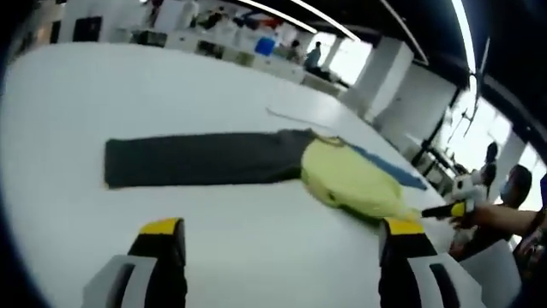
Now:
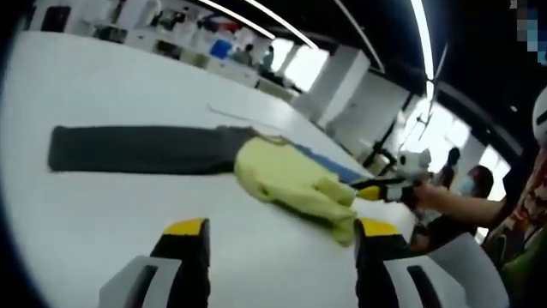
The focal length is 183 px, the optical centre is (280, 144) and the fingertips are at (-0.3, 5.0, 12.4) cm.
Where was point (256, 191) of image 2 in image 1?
[324, 197]
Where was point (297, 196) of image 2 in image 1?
[361, 199]
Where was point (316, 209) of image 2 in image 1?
[380, 212]
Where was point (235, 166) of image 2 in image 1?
[302, 173]
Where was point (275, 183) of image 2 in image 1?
[341, 187]
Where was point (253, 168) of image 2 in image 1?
[319, 173]
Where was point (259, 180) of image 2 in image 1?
[326, 186]
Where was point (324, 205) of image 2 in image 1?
[387, 208]
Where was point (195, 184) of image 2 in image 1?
[265, 193]
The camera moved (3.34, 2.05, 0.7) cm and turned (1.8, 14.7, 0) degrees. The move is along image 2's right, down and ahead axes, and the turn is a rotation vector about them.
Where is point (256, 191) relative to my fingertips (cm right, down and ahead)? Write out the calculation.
In image 1: (324, 197)
Lens distortion: too large to triangulate
Depth ≈ 27.2 cm
Right of the camera ≈ -3.7 cm
Down from the camera ≈ 7.3 cm
From the fingertips = (right, down, depth) - fingertips = (-3.7, 7.3, 27.2) - (-0.3, 5.0, 12.4) = (-3.4, 2.3, 14.8) cm
Would closing now pinch that exact spot? no
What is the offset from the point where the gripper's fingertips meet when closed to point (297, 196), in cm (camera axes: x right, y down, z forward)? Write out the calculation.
In image 1: (361, 199)
Lens distortion: too large to triangulate
Depth ≈ 27.3 cm
Right of the camera ≈ 2.5 cm
Down from the camera ≈ 8.0 cm
From the fingertips = (right, down, depth) - fingertips = (2.5, 8.0, 27.3) - (-0.3, 5.0, 12.4) = (2.8, 3.0, 14.9) cm
Would closing now pinch that exact spot? no
